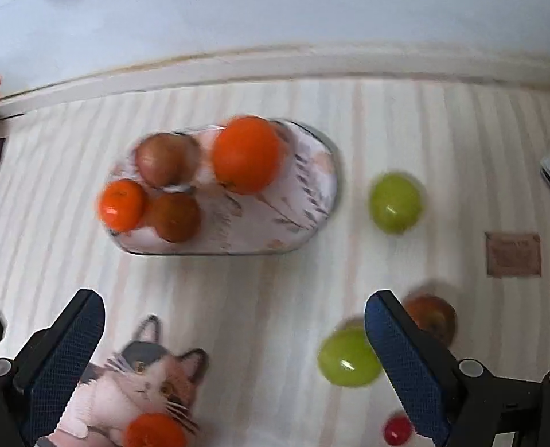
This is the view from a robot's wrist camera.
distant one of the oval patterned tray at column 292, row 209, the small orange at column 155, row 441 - The oval patterned tray
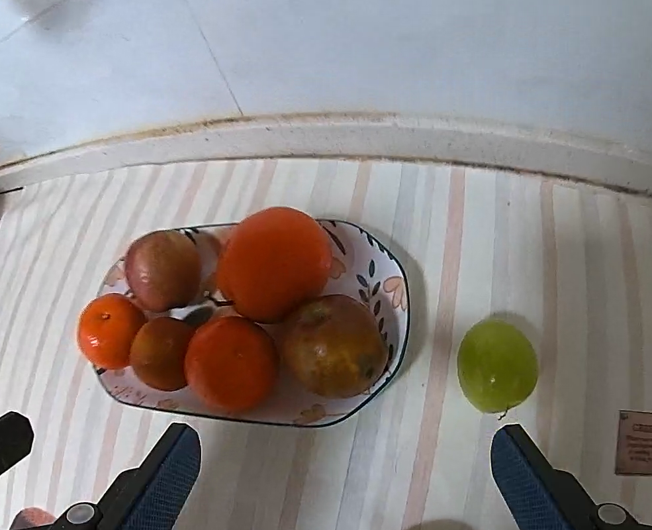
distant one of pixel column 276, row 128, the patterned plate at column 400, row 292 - Pixel column 276, row 128
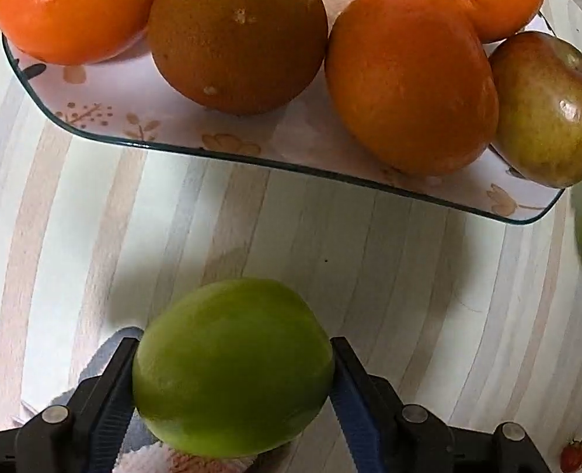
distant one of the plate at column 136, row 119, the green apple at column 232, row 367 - The plate
